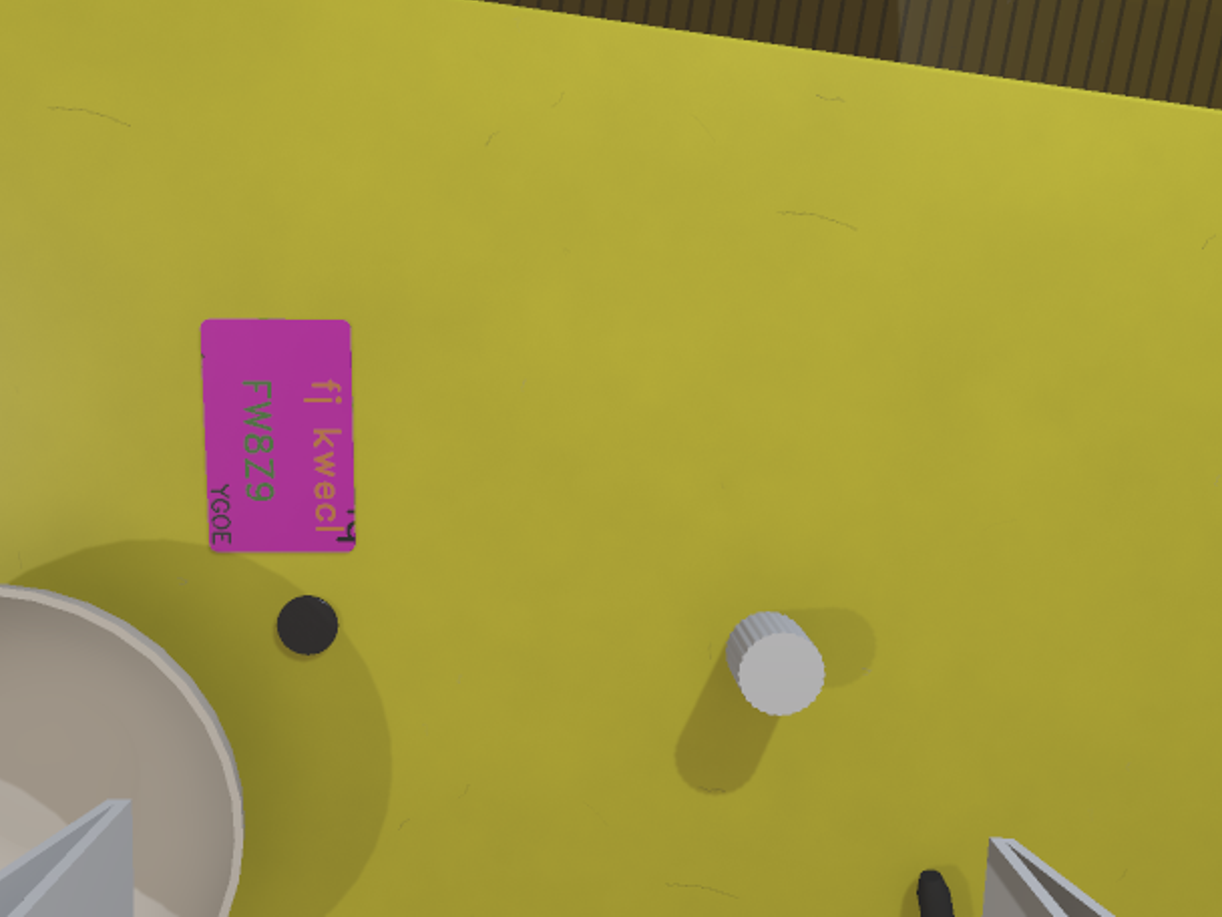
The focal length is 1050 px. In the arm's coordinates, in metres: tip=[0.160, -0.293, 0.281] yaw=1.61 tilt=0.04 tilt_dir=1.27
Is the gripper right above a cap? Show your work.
Cap: at (774, 664)
Going straight down, the gripper lands at: (537, 481)
Offset right in the image ≈ 0.086 m
Offset up in the image ≈ -0.059 m
Image right, in the arm's axes = (cos(yaw), sin(yaw)) = (cos(1.61), sin(1.61)) = (-0.039, 0.999)
Image up, in the arm's axes = (-sin(yaw), cos(yaw)) = (-0.999, -0.039)
Move = offset right * image right + offset up * image up = 0.086 * (-0.039, 0.999) + (-0.059) * (-0.999, -0.039) = (0.056, 0.088) m
Target = tip + move = (0.160, -0.293) + (0.056, 0.088) = (0.216, -0.205) m
Length of the move = sqrt(0.056^2 + 0.088^2) = 0.104 m
Lined up (within 0.02 m)? 0.104 >= 0.02, so no
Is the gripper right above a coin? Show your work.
Coin: at (308, 624)
Going straight down, the gripper lands at: (537, 481)
Offset right in the image ≈ -0.084 m
Offset up in the image ≈ -0.056 m
Image right, in the arm's axes = (cos(yaw), sin(yaw)) = (cos(1.61), sin(1.61)) = (-0.039, 0.999)
Image up, in the arm's axes = (-sin(yaw), cos(yaw)) = (-0.999, -0.039)
Move = offset right * image right + offset up * image up = -0.084 * (-0.039, 0.999) + (-0.056) * (-0.999, -0.039) = (0.059, -0.082) m
Target = tip + move = (0.160, -0.293) + (0.059, -0.082) = (0.219, -0.375) m
Length of the move = sqrt(0.059^2 + (-0.082)^2) = 0.101 m
Lined up (within 0.02 m)? 0.101 >= 0.02, so no
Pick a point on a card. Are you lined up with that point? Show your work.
Card: at (278, 435)
Going straight down, the gripper lands at: (537, 481)
Offset right in the image ≈ -0.095 m
Offset up in the image ≈ 0.016 m
Image right, in the arm's axes = (cos(yaw), sin(yaw)) = (cos(1.61), sin(1.61)) = (-0.039, 0.999)
Image up, in the arm's axes = (-sin(yaw), cos(yaw)) = (-0.999, -0.039)
Move = offset right * image right + offset up * image up = -0.095 * (-0.039, 0.999) + 0.016 * (-0.999, -0.039) = (-0.012, -0.096) m
Target = tip + move = (0.160, -0.293) + (-0.012, -0.096) = (0.148, -0.389) m
Length of the move = sqrt((-0.012)^2 + (-0.096)^2) = 0.097 m
Lined up (within 0.02 m)? 0.097 >= 0.02, so no
